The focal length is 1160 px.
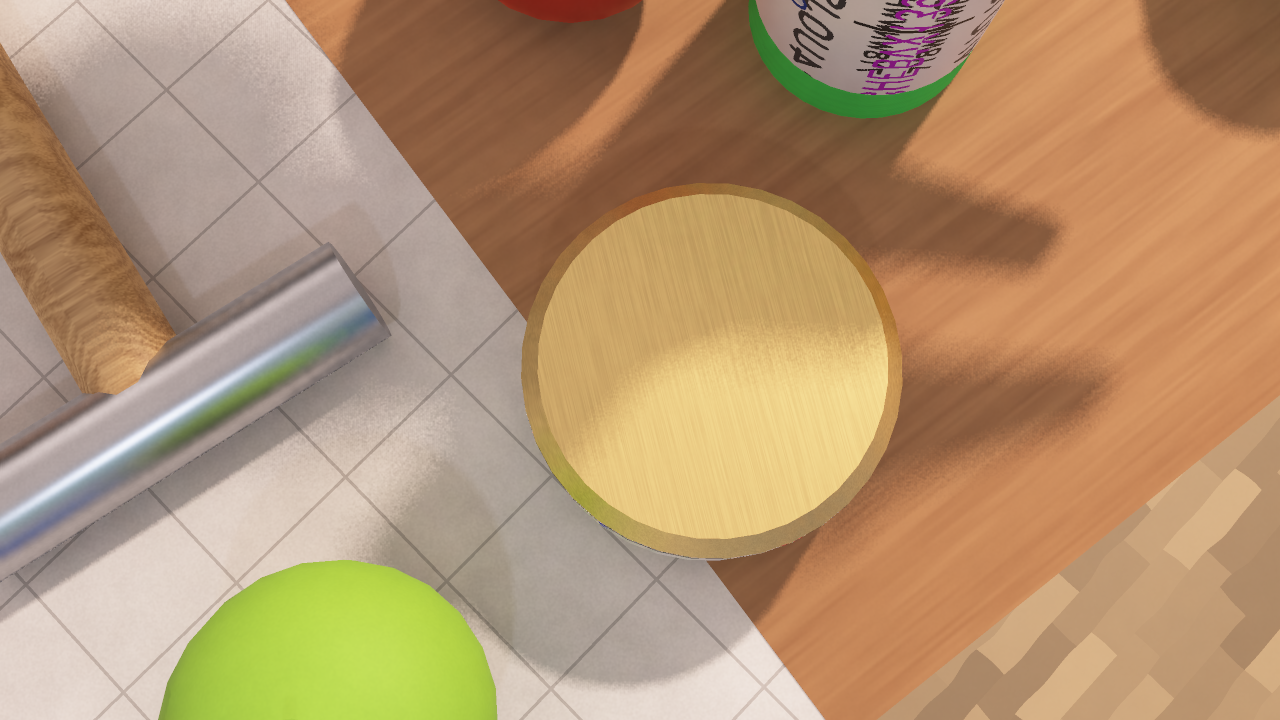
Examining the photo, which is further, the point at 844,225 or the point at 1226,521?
the point at 1226,521

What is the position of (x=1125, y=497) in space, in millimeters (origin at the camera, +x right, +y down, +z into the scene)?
(119, 34, 285)

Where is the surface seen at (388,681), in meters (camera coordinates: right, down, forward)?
(-0.048, 0.061, 0.220)

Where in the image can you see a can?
(711,371)

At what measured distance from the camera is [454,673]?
0.231m

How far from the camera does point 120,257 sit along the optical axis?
0.278 m

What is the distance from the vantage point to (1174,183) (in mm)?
300

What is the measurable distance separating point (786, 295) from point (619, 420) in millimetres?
46

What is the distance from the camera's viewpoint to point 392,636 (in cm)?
22.6

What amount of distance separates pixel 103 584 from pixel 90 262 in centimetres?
7.7

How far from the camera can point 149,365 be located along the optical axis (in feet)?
0.872

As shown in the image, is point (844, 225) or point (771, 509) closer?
point (771, 509)

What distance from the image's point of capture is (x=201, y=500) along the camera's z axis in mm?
284

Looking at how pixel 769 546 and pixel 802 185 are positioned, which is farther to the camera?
pixel 802 185

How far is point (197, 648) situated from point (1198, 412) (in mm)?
237

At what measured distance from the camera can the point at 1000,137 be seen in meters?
0.302

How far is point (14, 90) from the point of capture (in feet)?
0.929

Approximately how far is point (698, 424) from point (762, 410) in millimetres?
14
